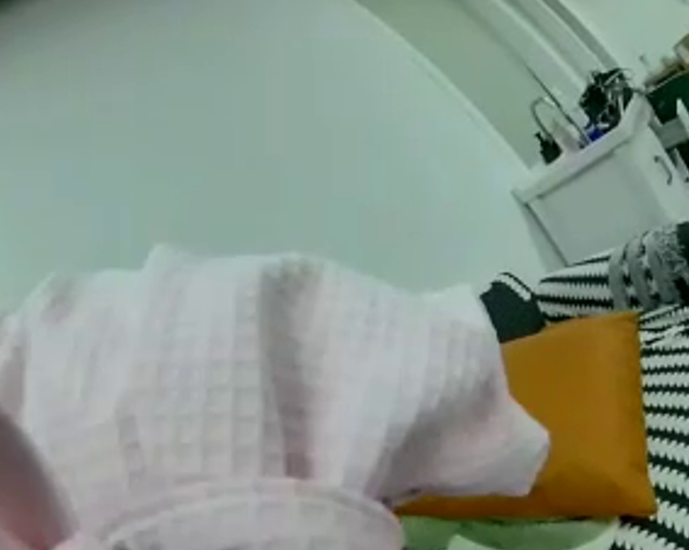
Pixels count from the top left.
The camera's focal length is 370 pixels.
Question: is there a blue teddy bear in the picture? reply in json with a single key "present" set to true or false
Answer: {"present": false}

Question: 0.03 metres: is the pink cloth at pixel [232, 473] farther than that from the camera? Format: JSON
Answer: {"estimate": true}

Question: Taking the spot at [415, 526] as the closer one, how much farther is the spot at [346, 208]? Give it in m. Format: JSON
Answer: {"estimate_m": 0.489}

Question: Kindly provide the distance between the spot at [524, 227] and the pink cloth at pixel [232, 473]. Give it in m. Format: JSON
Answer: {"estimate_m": 1.648}

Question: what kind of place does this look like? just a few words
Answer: a room in a home

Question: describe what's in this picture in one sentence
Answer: a pale pink waffle-textured cloth fills the front of the view, with an orange cushion, black and white patterned fabric and a white cabinet with things on top off to the right.

